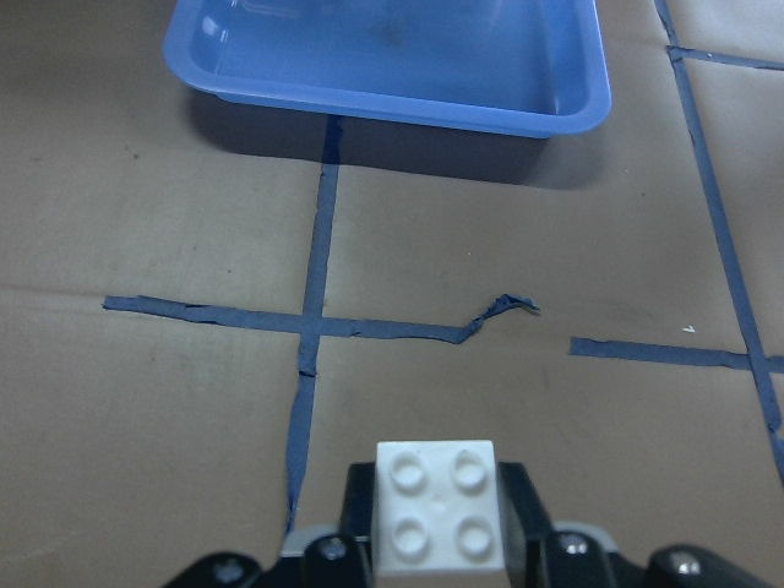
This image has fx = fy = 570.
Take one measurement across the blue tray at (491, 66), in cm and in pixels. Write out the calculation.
Physical size ≈ 25.6 cm
Edge pixels: (172, 68), (605, 68)
Size in the image = 605 − 172 = 433 px
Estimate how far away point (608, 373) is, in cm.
29.3
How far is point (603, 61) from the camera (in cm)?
35.0
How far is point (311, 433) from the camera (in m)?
0.26
